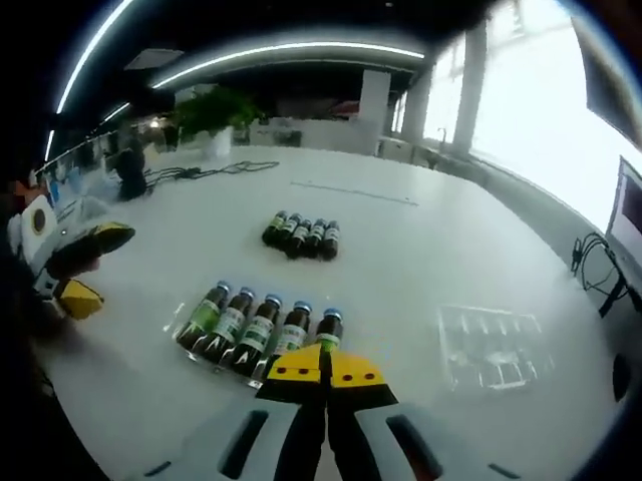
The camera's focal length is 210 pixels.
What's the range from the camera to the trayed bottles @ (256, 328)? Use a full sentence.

The estimated depth of the trayed bottles @ (256, 328) from the camera is 13.5 centimetres.

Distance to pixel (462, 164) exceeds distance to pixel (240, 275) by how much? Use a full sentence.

Along the depth axis, pixel (462, 164) lies beyond pixel (240, 275) by 118.5 centimetres.

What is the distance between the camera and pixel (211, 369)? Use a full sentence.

Pixel (211, 369) sits 11.8 centimetres from the camera.

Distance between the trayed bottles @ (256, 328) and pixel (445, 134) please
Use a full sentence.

The straight-line distance between the trayed bottles @ (256, 328) and pixel (445, 134) is 279.9 centimetres.

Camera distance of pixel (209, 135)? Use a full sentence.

The camera sees pixel (209, 135) at a depth of 65.5 centimetres.

